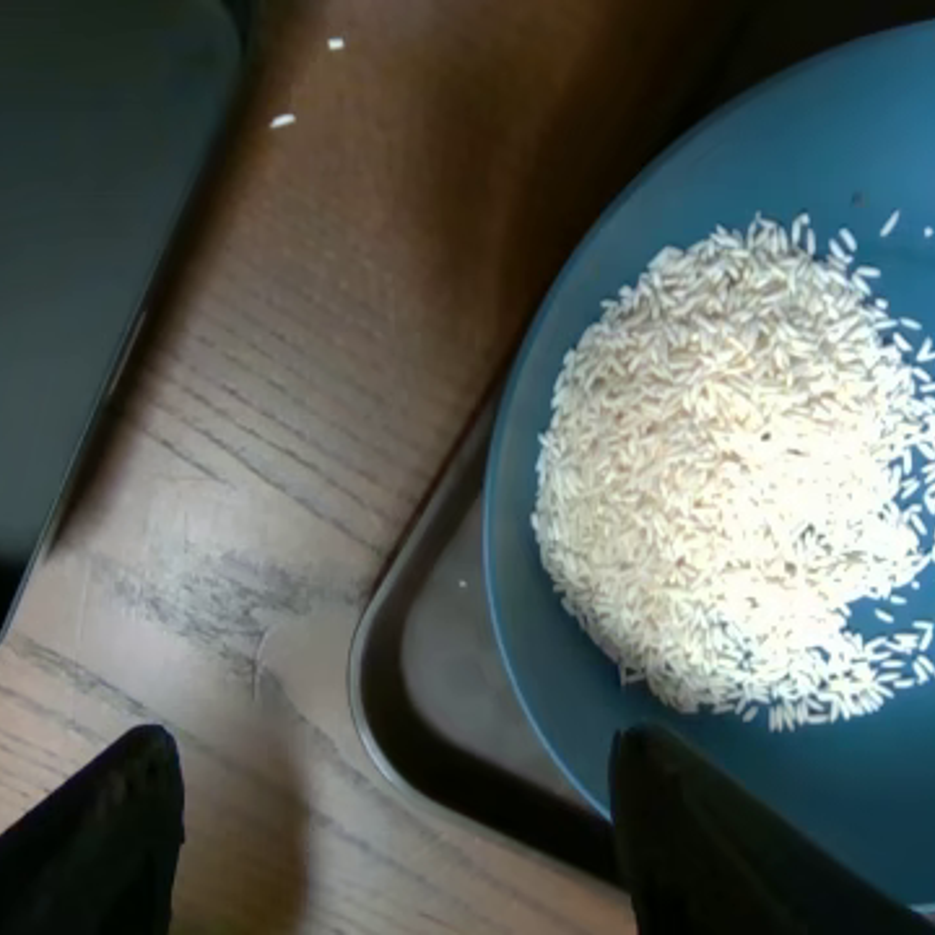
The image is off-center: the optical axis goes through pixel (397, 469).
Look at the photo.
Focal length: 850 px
how far away is the rice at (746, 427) from the gripper's fingertips in x, y and z? use mm and camera axes x right, y down, z forward, measuring from the fingertips. -> (90, -44, 121)
